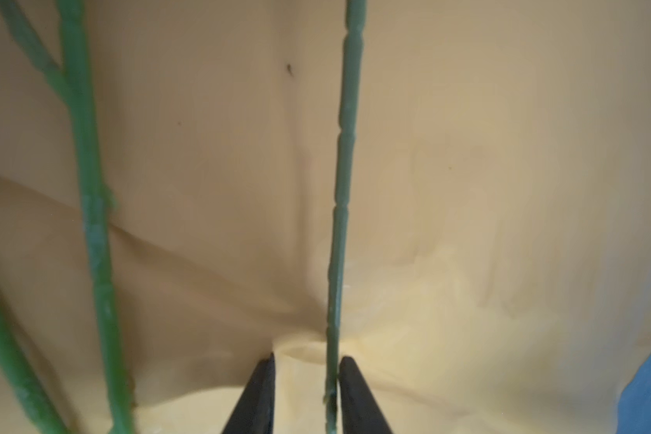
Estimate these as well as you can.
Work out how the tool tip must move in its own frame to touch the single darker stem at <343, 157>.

right: 1.5 cm, up: 6.8 cm, forward: 2.4 cm

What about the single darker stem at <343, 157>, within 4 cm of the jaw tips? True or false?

false

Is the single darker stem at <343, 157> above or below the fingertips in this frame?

above

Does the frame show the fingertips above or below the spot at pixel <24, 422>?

above

